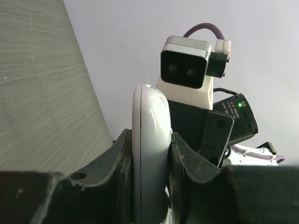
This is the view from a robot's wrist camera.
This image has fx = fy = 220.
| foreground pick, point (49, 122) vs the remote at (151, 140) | remote at (151, 140) |
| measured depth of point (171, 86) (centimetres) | 21.3 |
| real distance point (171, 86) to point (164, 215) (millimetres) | 133 |
